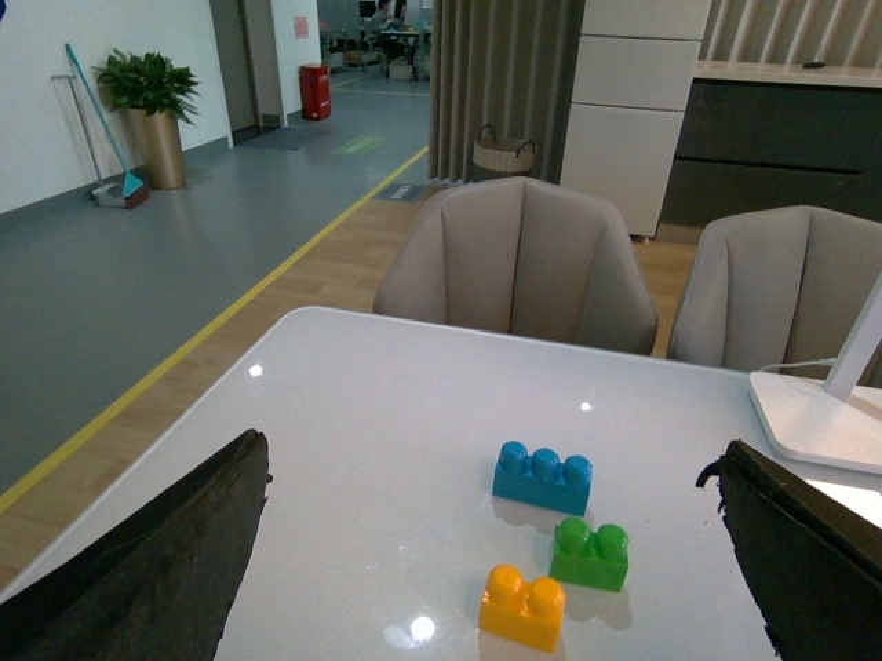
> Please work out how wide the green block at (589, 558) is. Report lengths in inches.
2.4 inches
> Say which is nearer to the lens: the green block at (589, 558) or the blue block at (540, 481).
The green block
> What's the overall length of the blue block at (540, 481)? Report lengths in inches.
3.5 inches
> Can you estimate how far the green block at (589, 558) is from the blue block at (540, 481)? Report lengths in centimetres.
9.5 centimetres
